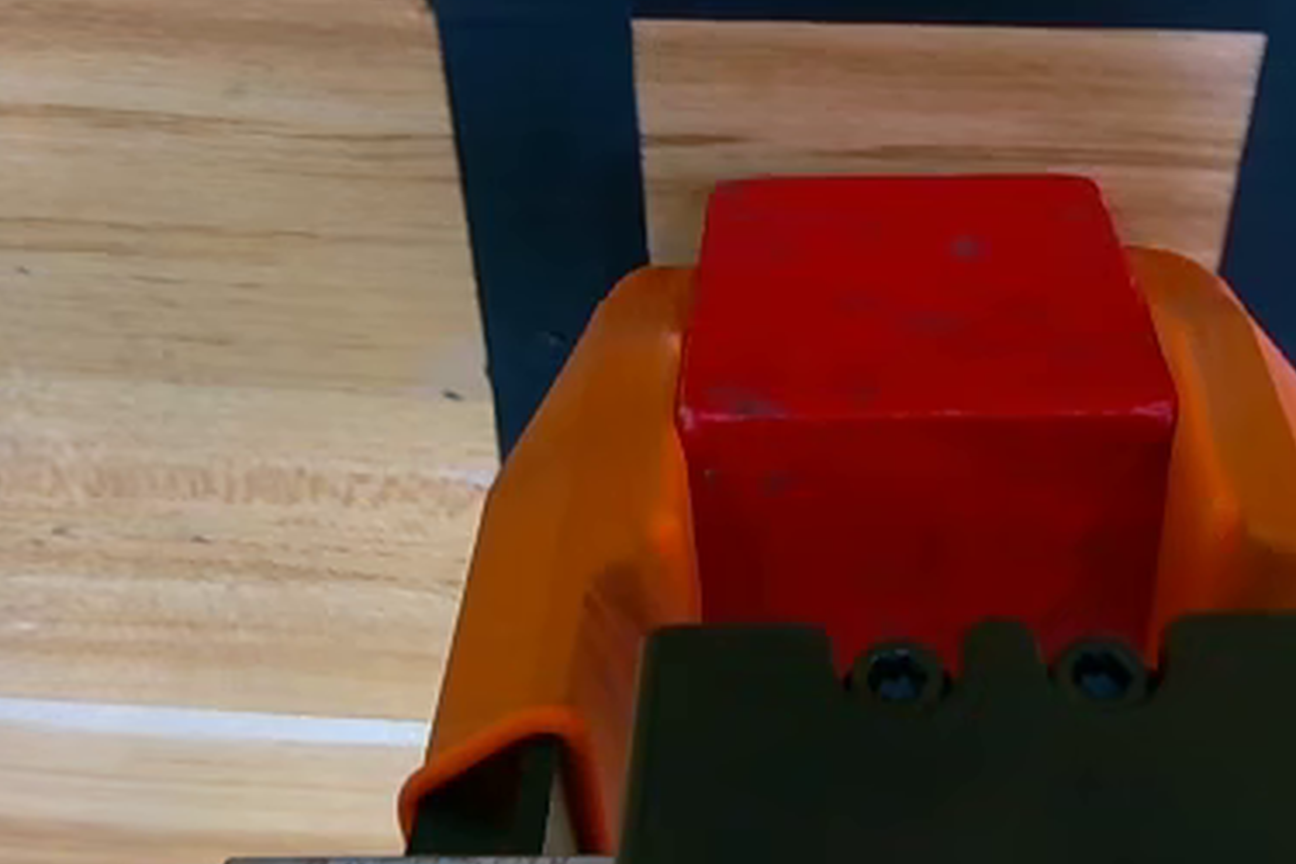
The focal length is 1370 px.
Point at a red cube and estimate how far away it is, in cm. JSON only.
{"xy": [921, 399], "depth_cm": 10.8}
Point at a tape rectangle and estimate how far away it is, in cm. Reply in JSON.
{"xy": [530, 88], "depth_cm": 14.0}
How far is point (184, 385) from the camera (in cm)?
16.3
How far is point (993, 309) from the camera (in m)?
0.118
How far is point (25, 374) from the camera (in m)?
0.163
